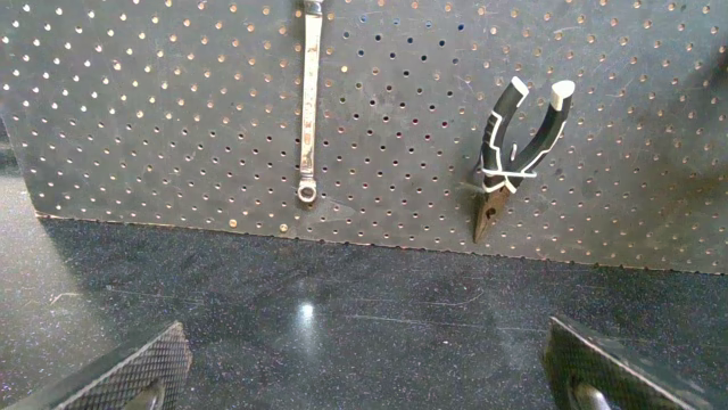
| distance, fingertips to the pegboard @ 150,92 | 32.4 cm |
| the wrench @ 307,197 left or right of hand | left |
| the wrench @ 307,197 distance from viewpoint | 36.2 cm |
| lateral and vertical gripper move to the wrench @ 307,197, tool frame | left by 6.4 cm and down by 8.0 cm |
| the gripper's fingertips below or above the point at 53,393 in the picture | above |
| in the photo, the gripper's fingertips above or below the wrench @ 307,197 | below |
